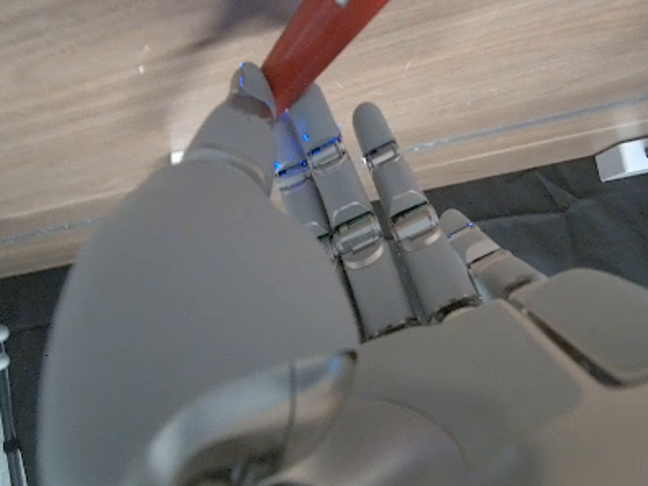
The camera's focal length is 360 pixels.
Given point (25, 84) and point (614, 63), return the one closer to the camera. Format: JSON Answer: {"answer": "point (25, 84)"}
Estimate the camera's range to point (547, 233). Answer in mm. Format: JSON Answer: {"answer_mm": 613}
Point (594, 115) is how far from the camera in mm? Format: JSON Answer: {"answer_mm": 392}
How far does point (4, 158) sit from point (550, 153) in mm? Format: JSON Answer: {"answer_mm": 630}
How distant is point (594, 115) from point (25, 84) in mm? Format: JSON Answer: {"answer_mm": 503}
